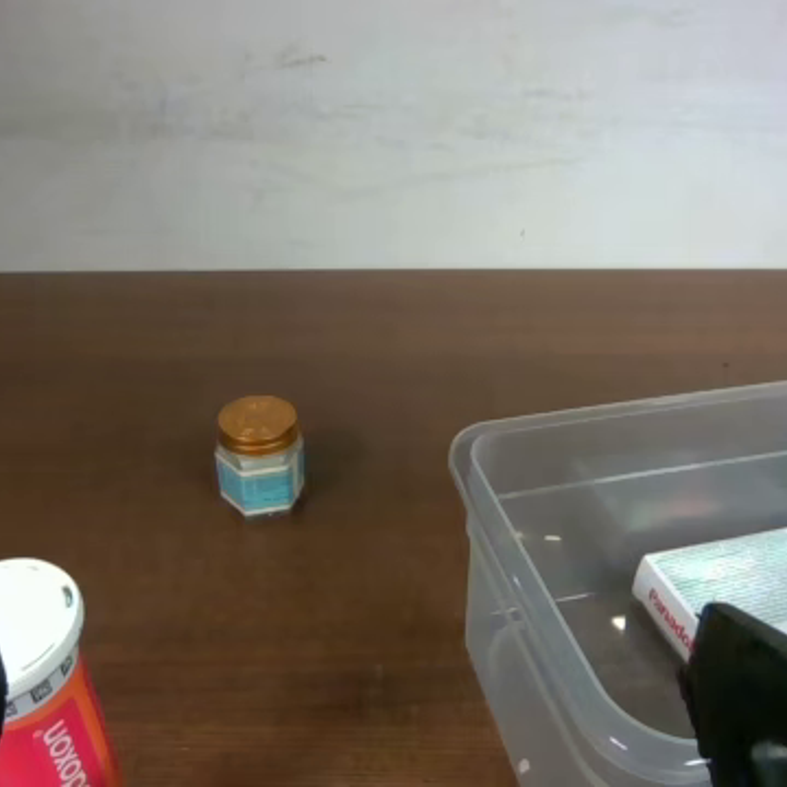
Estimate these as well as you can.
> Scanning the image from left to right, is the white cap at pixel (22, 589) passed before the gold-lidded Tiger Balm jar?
Yes
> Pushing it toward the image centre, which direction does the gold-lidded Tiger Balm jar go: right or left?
Right
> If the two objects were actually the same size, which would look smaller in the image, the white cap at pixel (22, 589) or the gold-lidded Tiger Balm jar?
The gold-lidded Tiger Balm jar
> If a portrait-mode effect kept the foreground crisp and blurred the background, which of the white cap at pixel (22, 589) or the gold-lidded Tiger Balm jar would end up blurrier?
The gold-lidded Tiger Balm jar
